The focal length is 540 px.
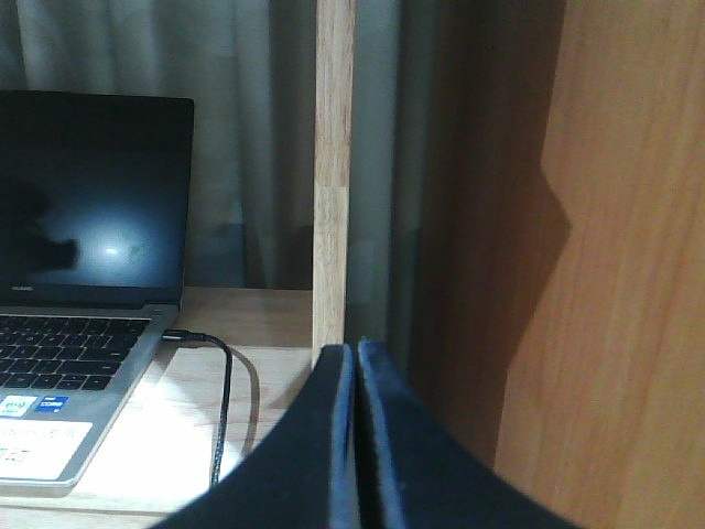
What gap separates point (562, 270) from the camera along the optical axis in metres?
0.364

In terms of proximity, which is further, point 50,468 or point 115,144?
point 115,144

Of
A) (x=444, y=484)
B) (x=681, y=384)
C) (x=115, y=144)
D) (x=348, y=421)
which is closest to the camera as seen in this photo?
(x=444, y=484)

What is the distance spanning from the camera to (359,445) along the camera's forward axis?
105 millimetres

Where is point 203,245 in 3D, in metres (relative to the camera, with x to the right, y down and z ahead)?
(-0.187, -0.003, 0.688)

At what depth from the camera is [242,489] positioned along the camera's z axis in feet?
0.216

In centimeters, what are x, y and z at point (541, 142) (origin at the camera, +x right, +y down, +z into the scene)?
(13.4, -7.5, 39.0)

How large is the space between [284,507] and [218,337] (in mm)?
456

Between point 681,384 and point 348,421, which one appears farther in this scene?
point 681,384

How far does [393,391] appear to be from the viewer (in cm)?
9.5

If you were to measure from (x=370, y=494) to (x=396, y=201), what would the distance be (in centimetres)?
65.1

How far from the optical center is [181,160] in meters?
0.562

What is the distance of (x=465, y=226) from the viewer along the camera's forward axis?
580 mm

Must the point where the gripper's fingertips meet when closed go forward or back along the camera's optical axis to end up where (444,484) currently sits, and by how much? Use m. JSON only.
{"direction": "back", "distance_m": 0.052}

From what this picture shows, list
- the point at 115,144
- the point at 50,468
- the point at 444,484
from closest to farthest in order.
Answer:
the point at 444,484
the point at 50,468
the point at 115,144

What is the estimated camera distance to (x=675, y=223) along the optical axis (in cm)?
27.1

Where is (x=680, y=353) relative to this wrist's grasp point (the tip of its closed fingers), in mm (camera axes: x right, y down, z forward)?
(160, 22, 150)

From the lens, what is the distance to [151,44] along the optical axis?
0.617 metres

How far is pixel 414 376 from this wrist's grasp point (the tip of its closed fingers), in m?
0.719

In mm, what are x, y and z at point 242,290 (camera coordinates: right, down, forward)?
(-119, 47, 593)

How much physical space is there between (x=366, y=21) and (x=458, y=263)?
300 mm

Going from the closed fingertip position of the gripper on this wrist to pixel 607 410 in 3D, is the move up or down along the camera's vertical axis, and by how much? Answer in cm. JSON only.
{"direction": "down", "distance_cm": 6.6}

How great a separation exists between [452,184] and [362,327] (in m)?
0.266

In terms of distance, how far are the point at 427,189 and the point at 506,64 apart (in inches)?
10.18

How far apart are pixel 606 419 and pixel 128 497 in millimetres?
300

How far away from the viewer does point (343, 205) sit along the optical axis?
306 millimetres
